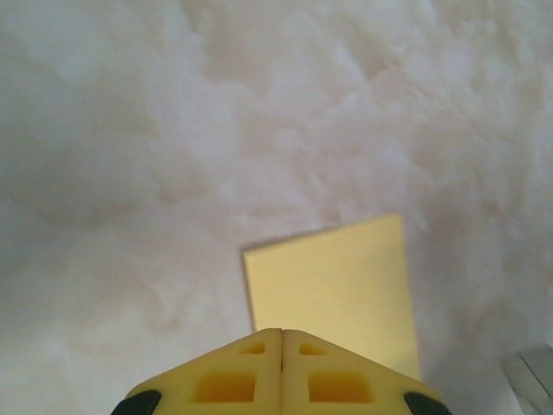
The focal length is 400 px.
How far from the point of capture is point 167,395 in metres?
0.064

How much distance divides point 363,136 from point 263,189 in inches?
2.64

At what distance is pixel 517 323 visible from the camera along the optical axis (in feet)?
0.936

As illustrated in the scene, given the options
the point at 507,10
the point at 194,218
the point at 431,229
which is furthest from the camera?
the point at 507,10

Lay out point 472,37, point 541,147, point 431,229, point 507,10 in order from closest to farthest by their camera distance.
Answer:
point 431,229, point 472,37, point 507,10, point 541,147

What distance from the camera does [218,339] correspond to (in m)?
0.146

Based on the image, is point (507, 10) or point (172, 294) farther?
point (507, 10)

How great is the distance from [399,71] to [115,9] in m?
0.149

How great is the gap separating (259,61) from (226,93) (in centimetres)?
2.2

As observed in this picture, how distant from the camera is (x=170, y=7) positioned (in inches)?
5.52

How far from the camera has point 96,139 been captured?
0.124 m

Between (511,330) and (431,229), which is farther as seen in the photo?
(511,330)

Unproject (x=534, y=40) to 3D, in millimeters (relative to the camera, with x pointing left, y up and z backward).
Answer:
(-216, 139, -324)

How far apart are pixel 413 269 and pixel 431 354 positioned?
0.052 m

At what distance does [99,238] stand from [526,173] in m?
0.312

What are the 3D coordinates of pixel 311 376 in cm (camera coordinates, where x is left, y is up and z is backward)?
(-0.6, -3.1, -7.1)

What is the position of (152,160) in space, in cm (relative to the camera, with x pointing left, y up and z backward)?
(4.2, 1.6, -13.5)

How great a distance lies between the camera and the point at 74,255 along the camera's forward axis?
119mm

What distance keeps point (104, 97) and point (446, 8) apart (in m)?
0.223

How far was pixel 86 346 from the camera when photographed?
0.120 metres

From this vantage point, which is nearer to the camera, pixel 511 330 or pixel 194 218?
pixel 194 218

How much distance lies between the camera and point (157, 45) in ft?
0.450

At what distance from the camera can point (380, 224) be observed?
7.93 inches
